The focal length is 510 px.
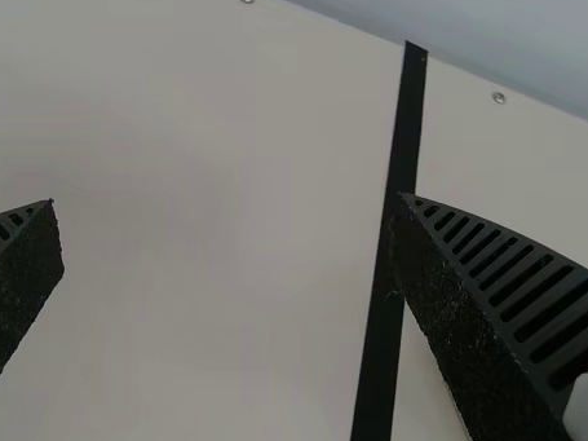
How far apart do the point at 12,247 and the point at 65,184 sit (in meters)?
0.244

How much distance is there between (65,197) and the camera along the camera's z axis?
315 mm

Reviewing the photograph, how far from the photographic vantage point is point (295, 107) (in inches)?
16.39

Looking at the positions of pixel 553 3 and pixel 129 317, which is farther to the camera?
pixel 553 3

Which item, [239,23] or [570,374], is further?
[239,23]

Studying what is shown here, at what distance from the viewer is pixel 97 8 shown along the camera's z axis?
15.72 inches

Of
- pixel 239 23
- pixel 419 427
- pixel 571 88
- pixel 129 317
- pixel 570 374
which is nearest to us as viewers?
pixel 570 374

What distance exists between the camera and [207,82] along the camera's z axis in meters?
0.400

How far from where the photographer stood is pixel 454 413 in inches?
13.22

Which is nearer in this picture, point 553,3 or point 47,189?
point 47,189

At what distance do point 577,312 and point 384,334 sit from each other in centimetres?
27.7

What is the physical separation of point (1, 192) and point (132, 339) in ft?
0.410

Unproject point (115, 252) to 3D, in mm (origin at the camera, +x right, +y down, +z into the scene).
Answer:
(-111, 20, 309)

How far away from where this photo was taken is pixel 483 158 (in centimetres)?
46.0

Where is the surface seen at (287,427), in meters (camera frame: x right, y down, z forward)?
(-0.004, 0.120, 0.295)

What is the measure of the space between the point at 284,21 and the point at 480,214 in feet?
0.793

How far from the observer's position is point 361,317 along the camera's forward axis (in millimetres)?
346

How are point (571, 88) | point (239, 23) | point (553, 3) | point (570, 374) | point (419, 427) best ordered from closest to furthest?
point (570, 374)
point (419, 427)
point (239, 23)
point (553, 3)
point (571, 88)

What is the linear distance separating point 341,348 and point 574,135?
13.89 inches

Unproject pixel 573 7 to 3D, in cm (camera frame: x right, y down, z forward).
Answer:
(26.0, -19.9, 48.8)

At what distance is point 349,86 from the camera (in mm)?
450

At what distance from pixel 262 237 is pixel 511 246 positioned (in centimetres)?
26.4

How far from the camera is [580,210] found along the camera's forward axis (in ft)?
1.548
